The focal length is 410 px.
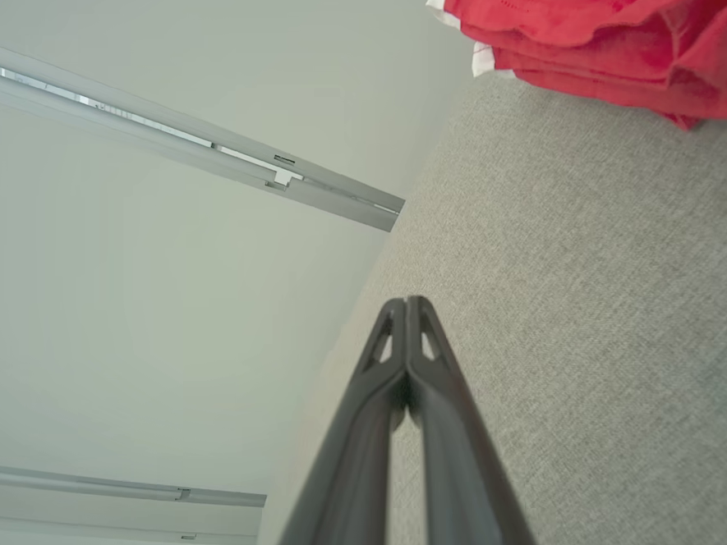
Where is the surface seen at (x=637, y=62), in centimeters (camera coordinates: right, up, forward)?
(8.5, 6.5, 11.8)

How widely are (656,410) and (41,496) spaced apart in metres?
1.46

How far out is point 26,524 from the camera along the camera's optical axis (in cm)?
113.5

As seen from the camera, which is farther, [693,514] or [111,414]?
[111,414]

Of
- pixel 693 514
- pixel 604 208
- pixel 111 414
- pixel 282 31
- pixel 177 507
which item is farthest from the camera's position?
pixel 177 507

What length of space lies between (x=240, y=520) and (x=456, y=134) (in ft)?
4.36

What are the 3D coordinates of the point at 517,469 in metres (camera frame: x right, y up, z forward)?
(0.069, -0.088, 0.174)

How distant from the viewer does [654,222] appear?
0.476ft

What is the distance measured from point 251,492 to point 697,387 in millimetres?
1347

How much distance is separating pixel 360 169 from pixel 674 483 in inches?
26.57

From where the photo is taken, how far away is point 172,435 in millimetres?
1034

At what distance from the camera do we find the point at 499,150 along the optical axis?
10.37 inches

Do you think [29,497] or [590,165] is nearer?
[590,165]

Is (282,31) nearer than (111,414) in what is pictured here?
Yes

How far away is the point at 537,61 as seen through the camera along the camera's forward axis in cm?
18.3

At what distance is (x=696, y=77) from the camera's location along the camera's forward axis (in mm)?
111

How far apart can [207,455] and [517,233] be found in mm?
1125

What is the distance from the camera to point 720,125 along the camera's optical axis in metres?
0.13

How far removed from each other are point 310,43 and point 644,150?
0.58m

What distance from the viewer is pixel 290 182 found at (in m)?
0.73

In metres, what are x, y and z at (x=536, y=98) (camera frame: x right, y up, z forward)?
(0.106, 0.106, 0.240)

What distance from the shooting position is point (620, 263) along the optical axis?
154mm

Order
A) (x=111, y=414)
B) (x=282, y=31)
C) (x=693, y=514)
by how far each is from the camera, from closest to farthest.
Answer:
(x=693, y=514) → (x=282, y=31) → (x=111, y=414)
